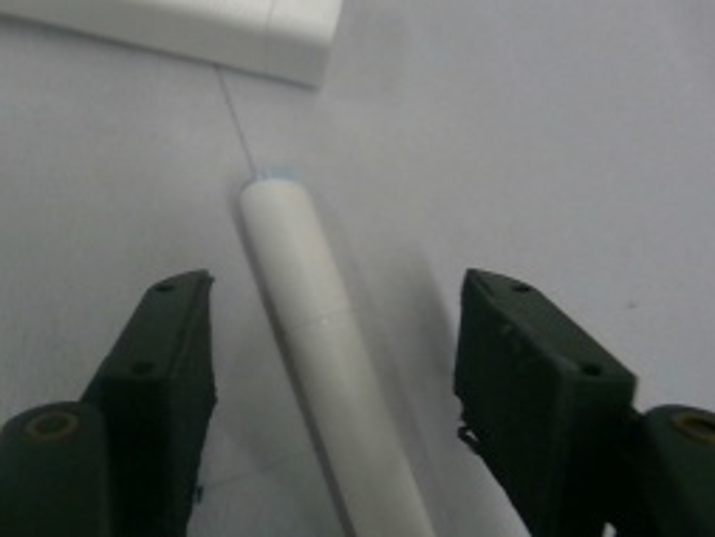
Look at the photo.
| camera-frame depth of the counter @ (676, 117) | 13.3 cm. |
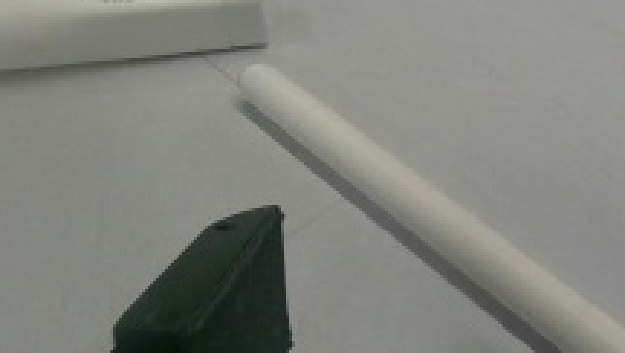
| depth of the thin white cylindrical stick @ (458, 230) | 14.9 cm. |
